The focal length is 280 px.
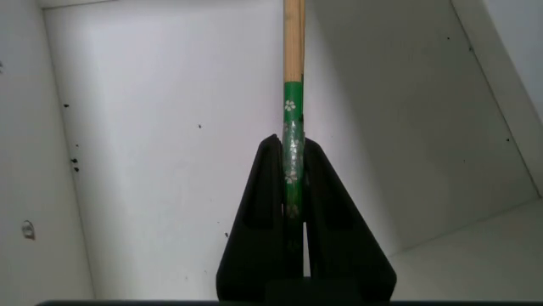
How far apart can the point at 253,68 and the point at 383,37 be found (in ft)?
0.413

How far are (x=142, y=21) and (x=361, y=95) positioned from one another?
8.15 inches

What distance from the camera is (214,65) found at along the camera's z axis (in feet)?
0.808

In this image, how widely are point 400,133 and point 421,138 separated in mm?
19

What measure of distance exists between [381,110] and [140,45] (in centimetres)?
22.3

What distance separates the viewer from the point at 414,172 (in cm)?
24.9

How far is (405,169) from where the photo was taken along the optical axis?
250 mm

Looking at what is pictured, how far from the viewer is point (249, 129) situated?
0.234 metres

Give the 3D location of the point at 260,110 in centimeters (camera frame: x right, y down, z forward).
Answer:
(-0.7, -3.8, 23.8)

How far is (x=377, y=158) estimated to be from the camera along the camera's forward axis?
24.8 centimetres

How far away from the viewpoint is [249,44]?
0.251 metres

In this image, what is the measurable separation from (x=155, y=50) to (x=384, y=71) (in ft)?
0.683

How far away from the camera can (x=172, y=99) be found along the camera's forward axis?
0.232m

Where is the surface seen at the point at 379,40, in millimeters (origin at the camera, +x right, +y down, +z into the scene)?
(103, -106, 256)

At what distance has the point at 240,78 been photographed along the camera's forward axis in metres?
0.244

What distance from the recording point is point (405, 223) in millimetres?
241

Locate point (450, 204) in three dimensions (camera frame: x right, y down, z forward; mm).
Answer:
(160, 44, 243)

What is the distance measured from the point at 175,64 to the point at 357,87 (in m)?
0.163
